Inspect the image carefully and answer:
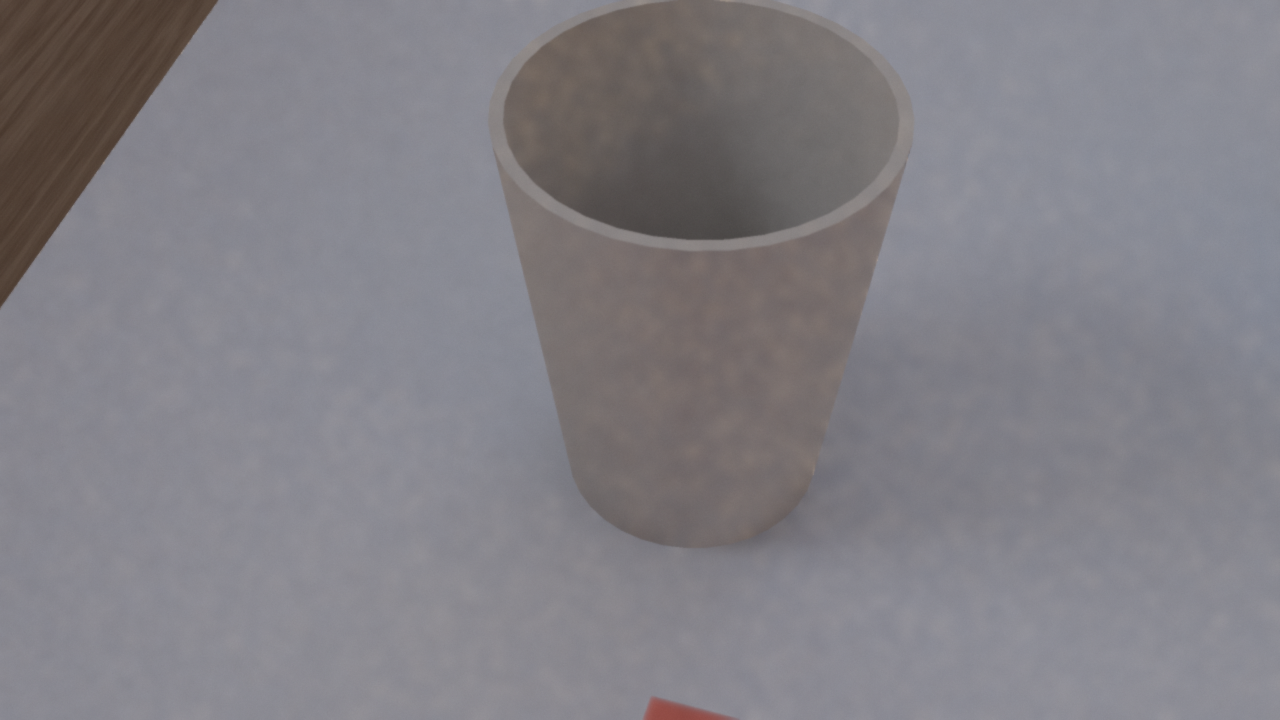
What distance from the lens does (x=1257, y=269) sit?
0.46 meters

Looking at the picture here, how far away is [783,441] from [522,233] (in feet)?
0.25

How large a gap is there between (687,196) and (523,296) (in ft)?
0.23

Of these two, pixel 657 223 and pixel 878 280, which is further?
pixel 878 280

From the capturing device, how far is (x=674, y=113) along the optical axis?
38.7 cm

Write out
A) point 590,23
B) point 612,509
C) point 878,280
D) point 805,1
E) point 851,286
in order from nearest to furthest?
1. point 851,286
2. point 590,23
3. point 612,509
4. point 878,280
5. point 805,1

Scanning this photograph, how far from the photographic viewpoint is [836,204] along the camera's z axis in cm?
38.0

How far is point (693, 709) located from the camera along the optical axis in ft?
0.46

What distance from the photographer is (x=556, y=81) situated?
0.37 m

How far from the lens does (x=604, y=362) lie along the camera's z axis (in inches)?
13.70

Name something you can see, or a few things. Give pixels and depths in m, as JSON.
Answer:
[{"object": "cup", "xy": [698, 327], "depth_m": 0.330}]

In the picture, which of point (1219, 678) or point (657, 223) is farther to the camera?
point (657, 223)

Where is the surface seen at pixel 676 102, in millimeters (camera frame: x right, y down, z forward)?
(8, -58, 386)

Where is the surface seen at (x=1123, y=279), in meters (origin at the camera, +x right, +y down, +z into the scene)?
(0.129, -0.022, 0.458)

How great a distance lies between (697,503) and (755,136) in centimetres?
8.4

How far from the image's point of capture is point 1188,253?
0.47 m

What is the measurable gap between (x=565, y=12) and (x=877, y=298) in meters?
0.16

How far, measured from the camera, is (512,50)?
53.4 cm
